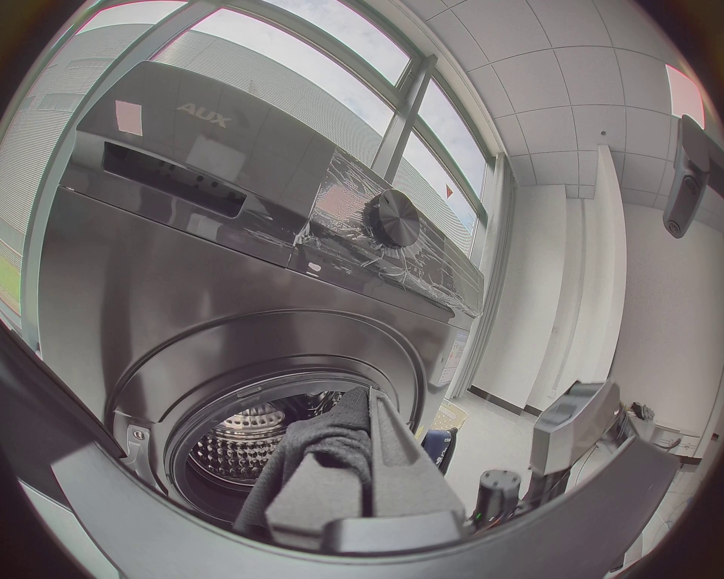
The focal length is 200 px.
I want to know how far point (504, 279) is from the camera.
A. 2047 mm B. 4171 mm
A.
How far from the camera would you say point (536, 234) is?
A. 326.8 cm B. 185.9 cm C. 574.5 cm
B.
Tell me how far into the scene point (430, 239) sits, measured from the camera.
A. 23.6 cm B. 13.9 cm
A.
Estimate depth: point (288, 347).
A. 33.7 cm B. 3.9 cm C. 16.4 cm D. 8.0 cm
C.
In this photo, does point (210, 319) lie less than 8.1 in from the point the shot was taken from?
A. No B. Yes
B.
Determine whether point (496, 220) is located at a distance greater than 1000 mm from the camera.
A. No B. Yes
B.
